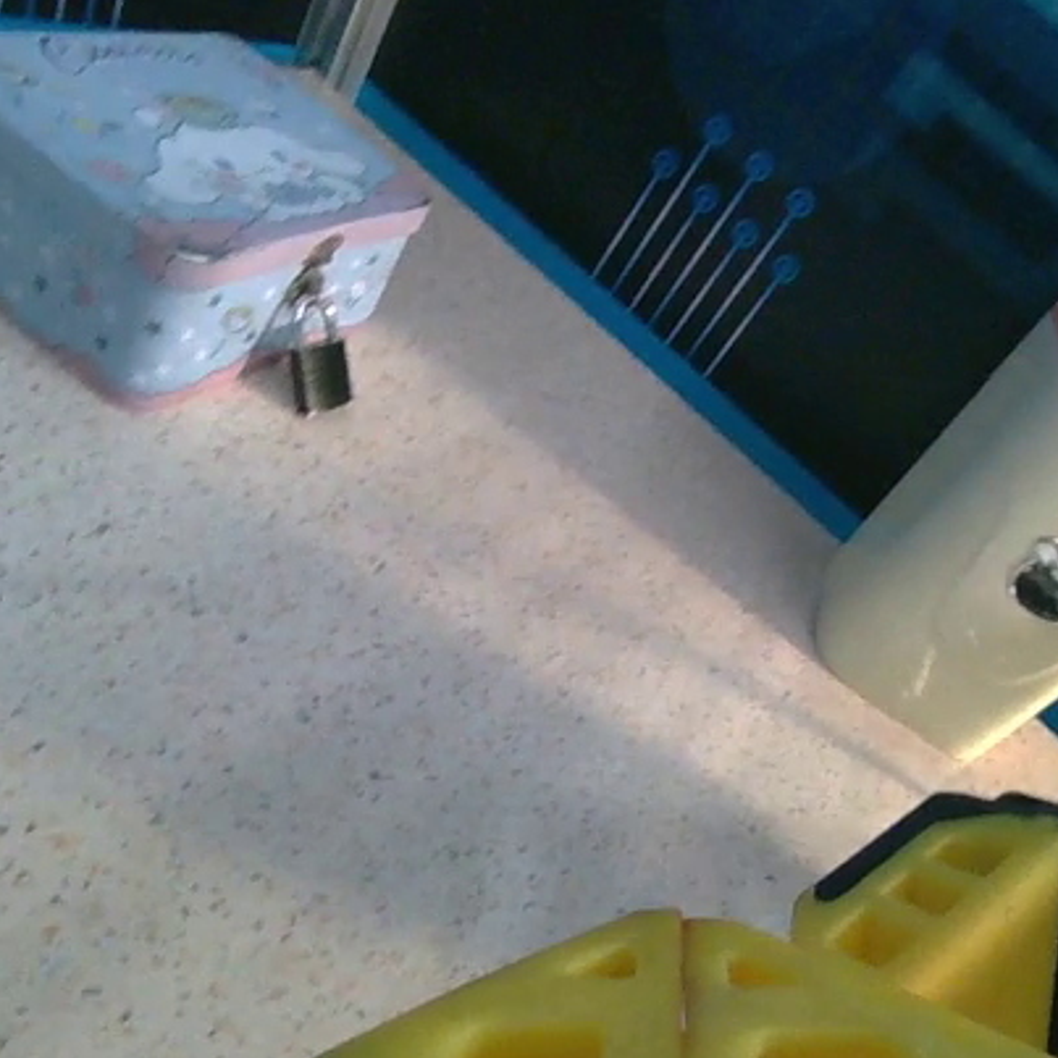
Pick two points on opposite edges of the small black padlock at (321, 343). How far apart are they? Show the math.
Physical span: about 5.0 cm
Endpoints: (321, 295), (321, 410)
Span in the image = 410 - 295 = 115 px
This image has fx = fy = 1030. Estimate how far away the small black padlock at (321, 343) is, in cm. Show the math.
Distance = focal length * physical span / span in the image = 1030 * 5.0 / 115 = 44.8 cm
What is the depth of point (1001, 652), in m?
0.524
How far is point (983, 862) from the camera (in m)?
0.156
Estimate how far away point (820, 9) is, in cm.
62.1
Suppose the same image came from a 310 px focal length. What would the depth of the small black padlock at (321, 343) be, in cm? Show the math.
Distance = focal length * physical span / span in the image = 310 * 5.0 / 115 = 13.5 cm
